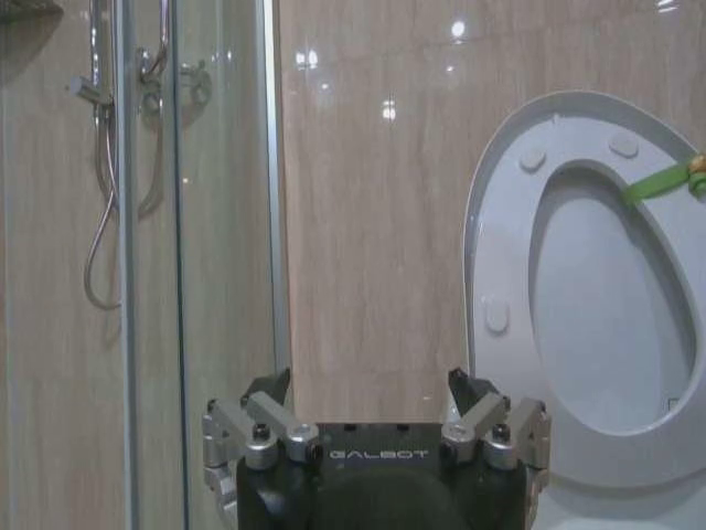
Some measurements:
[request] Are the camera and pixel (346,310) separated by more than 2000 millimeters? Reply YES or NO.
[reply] NO.
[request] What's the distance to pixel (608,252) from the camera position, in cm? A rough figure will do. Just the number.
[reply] 56
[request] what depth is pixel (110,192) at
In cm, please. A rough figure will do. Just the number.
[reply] 99
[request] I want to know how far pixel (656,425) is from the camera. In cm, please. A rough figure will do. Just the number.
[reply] 44
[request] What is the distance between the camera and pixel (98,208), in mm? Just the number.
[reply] 998
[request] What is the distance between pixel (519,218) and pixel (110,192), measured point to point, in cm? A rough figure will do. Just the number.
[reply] 104
